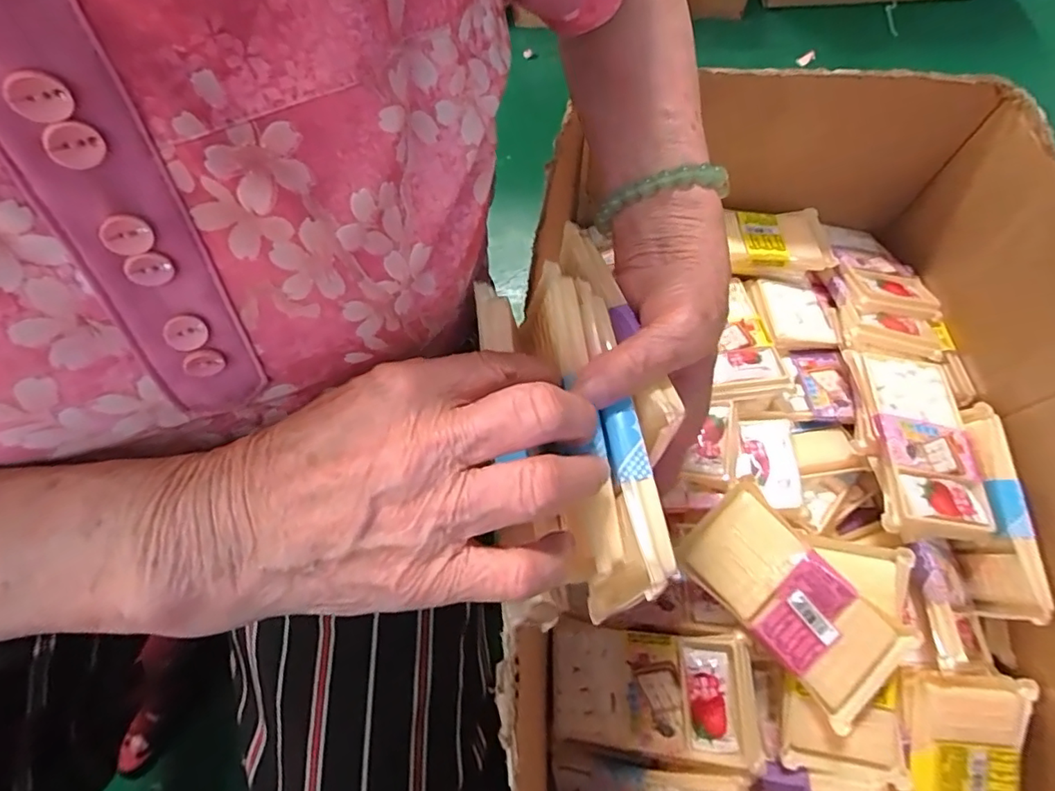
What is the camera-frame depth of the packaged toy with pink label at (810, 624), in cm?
34.5
